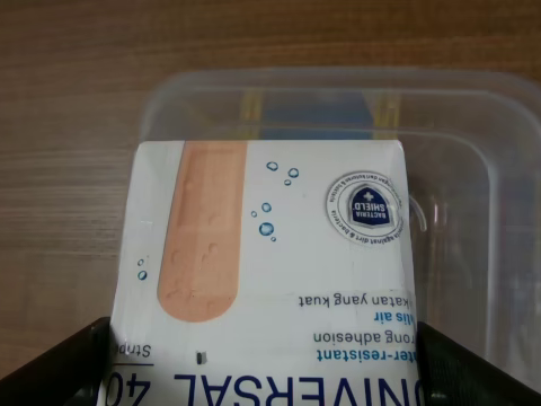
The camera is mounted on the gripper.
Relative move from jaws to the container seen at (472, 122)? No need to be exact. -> right: 11 centimeters, then up: 3 centimeters, then forward: 13 centimeters
